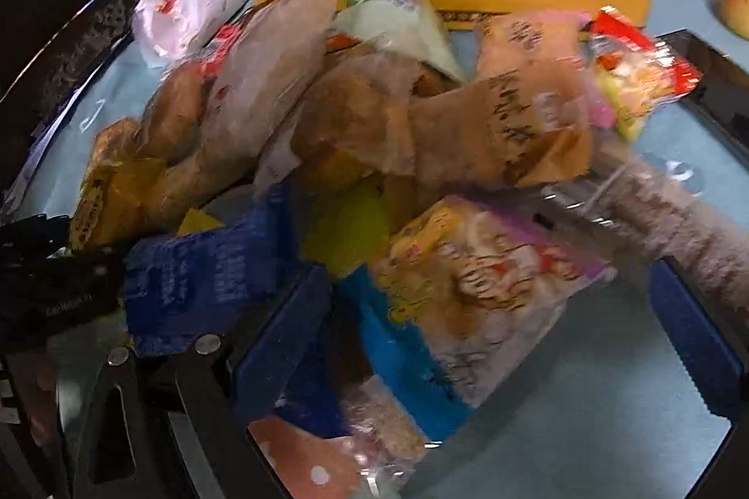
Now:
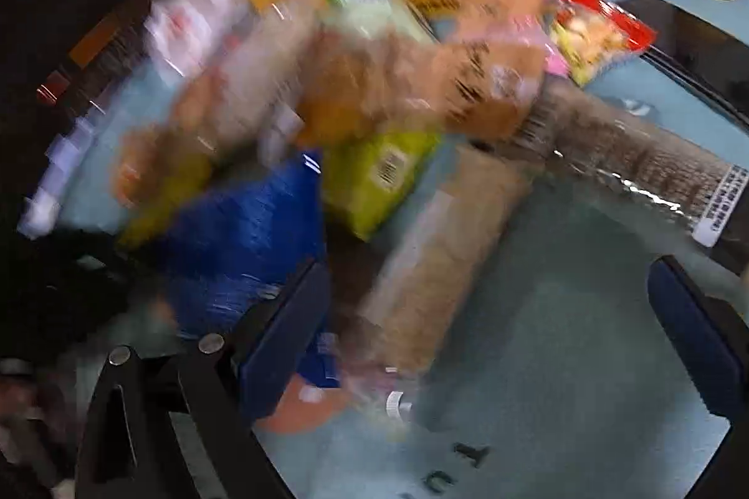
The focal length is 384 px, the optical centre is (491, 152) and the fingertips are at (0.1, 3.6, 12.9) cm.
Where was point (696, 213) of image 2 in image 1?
out of view
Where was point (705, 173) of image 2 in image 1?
out of view
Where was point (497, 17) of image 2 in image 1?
[535, 46]
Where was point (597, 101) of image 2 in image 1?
[644, 162]
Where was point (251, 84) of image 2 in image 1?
[245, 89]
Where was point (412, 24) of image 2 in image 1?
[438, 41]
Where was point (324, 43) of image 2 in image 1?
[337, 52]
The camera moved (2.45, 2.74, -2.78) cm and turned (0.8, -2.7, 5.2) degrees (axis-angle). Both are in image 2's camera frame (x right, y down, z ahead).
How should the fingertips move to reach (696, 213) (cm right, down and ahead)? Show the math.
In image 1: out of view, so can't triangulate
Estimated depth ≈ 12.5 cm
Right of the camera ≈ 7.5 cm
Down from the camera ≈ 2.3 cm
From the fingertips = (right, down, depth) - fingertips = (7.5, 2.3, 12.5) - (0.1, 3.6, 12.9) = (7.4, -1.3, -0.4) cm
Would the fingertips close on that exact spot? no
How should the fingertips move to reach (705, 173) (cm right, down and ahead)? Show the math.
In image 1: out of view, so can't triangulate
Estimated depth ≈ 13.2 cm
Right of the camera ≈ 8.3 cm
Down from the camera ≈ 0.8 cm
From the fingertips = (right, down, depth) - fingertips = (8.3, 0.8, 13.2) - (0.1, 3.6, 12.9) = (8.2, -2.8, 0.3) cm
Would the fingertips close on that exact spot? no
